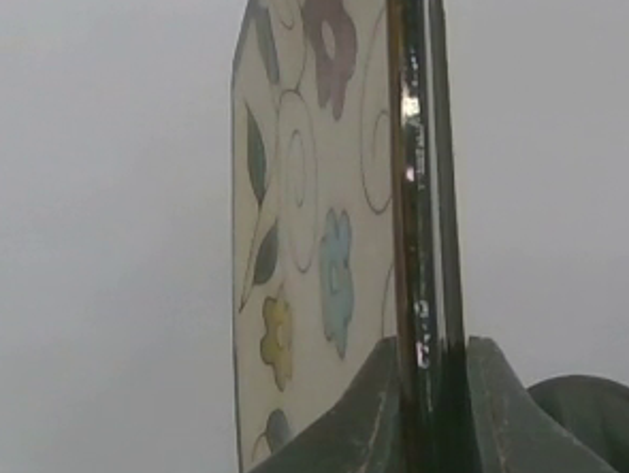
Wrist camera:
The square cream floral plate near <314, 152> has a depth from the camera of 203 millimetres.
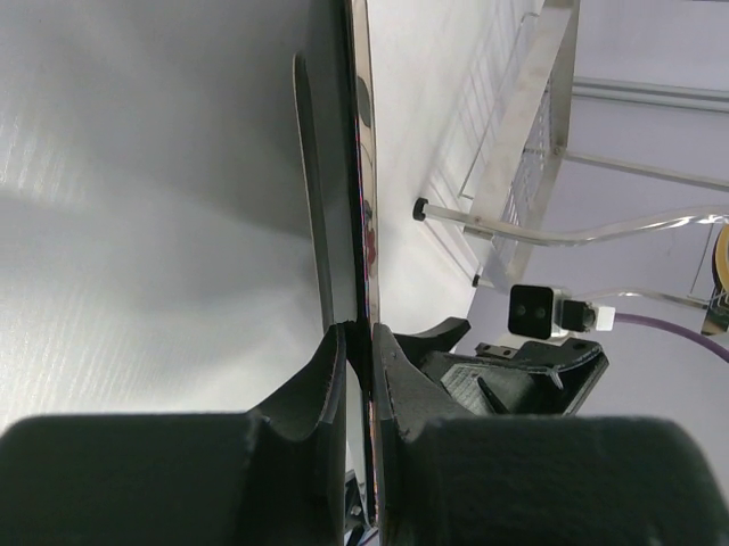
The plate near <359, 171> has a depth from the camera of 115 millimetres.
